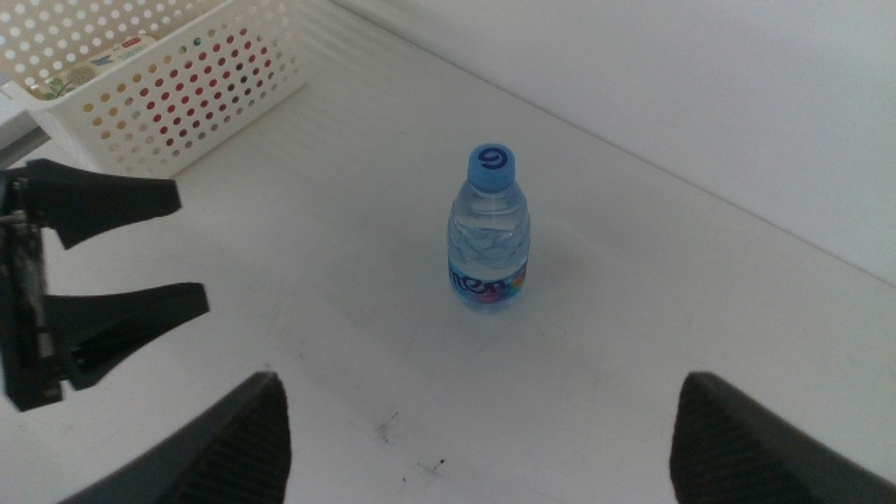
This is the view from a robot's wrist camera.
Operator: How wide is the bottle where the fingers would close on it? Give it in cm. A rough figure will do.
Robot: Roughly 6cm.
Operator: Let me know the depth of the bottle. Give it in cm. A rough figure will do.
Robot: Roughly 45cm.
